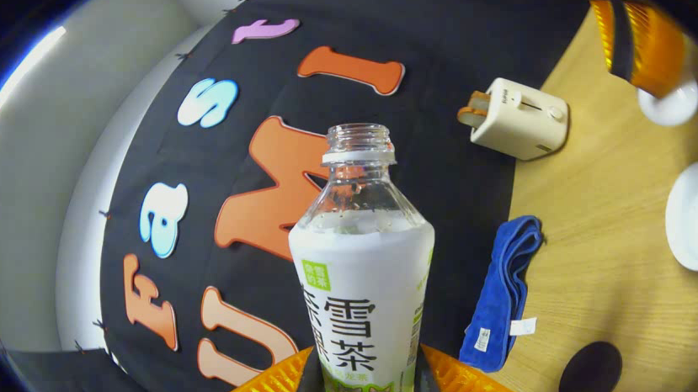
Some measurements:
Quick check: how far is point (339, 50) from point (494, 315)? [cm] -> 83.0cm
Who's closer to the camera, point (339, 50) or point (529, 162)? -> point (529, 162)
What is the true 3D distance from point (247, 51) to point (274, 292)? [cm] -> 83.9cm
